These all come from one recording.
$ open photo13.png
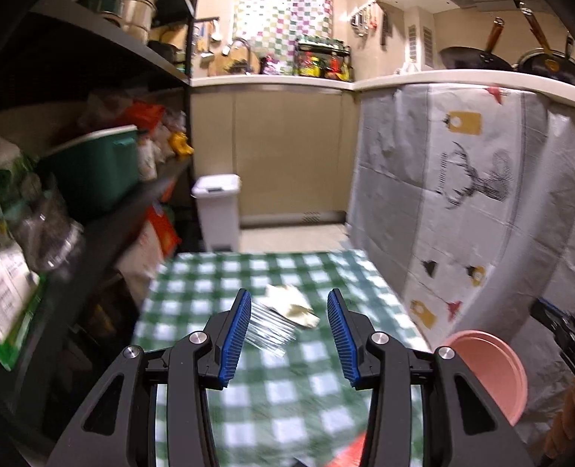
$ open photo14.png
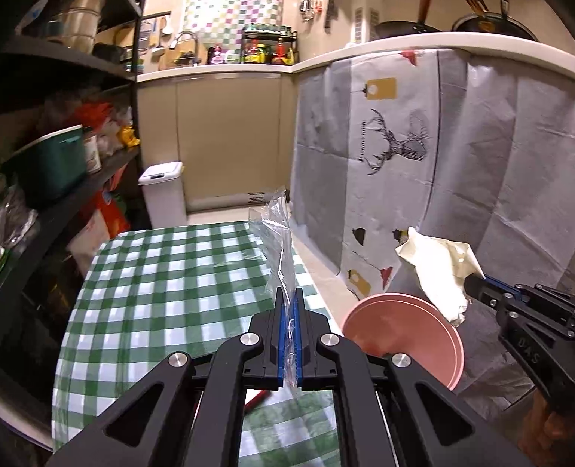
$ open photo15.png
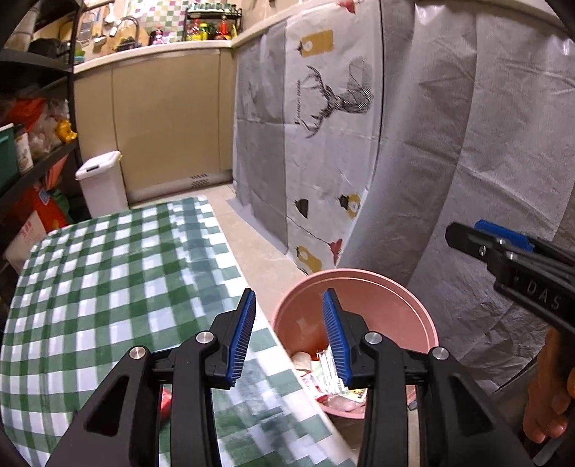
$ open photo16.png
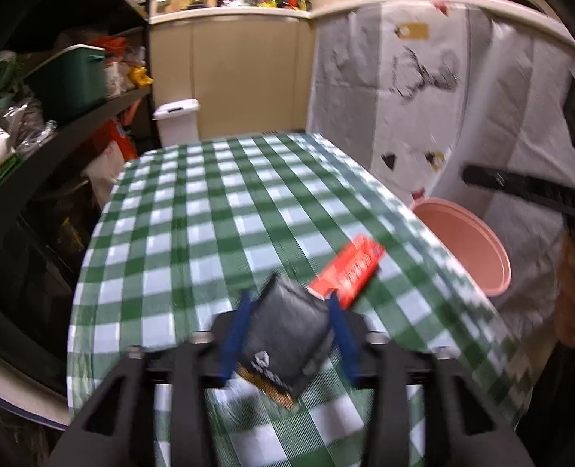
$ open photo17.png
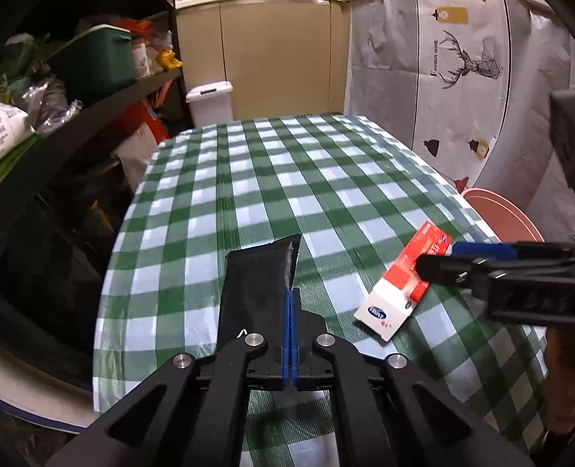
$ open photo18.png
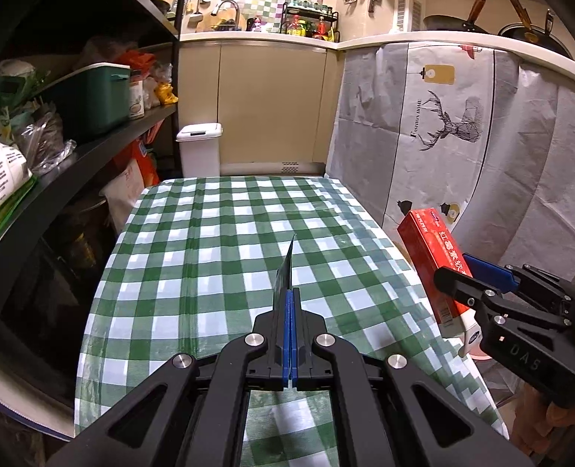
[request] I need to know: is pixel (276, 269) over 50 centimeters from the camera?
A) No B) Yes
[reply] A) No
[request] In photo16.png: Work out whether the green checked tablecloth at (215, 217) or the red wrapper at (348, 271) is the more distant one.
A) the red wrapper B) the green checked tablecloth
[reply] B) the green checked tablecloth
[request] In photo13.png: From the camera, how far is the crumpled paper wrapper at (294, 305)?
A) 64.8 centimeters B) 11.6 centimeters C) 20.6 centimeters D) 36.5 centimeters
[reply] D) 36.5 centimeters
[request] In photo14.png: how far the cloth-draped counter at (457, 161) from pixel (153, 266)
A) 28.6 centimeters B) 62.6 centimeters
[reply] B) 62.6 centimeters
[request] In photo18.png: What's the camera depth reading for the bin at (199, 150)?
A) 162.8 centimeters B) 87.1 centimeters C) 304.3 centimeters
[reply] B) 87.1 centimeters
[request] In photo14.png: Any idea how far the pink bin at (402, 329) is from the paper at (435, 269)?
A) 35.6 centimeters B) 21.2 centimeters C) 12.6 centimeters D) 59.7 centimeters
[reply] A) 35.6 centimeters
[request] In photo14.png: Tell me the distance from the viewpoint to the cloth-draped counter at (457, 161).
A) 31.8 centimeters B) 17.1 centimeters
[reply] A) 31.8 centimeters
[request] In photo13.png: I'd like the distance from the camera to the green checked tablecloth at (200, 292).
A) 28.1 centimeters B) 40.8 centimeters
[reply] B) 40.8 centimeters
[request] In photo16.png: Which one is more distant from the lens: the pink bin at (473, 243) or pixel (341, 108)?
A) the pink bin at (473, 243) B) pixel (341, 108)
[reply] B) pixel (341, 108)
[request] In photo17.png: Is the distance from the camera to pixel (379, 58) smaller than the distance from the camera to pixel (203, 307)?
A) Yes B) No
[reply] B) No
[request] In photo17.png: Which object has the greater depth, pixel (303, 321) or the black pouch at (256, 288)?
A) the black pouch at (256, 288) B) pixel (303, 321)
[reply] A) the black pouch at (256, 288)
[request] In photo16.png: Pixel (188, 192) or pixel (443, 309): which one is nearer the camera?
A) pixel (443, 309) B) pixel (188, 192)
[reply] A) pixel (443, 309)
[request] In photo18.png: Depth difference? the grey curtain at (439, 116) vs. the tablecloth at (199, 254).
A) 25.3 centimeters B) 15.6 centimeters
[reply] B) 15.6 centimeters
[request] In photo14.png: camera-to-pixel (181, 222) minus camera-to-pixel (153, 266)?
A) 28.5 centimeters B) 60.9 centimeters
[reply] B) 60.9 centimeters
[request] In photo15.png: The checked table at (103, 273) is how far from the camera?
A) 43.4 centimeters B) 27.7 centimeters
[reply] B) 27.7 centimeters
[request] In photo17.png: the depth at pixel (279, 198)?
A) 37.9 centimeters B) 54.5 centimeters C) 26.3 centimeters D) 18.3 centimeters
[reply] C) 26.3 centimeters
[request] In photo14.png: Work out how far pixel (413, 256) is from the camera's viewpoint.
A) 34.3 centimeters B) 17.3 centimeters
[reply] B) 17.3 centimeters
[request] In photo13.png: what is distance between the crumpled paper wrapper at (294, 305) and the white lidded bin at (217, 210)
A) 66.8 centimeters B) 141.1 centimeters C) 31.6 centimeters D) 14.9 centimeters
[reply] A) 66.8 centimeters
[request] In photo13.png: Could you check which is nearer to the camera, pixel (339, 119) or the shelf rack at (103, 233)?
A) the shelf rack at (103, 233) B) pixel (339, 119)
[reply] A) the shelf rack at (103, 233)
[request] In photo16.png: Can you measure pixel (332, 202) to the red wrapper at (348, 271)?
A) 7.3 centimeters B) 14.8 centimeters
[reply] B) 14.8 centimeters
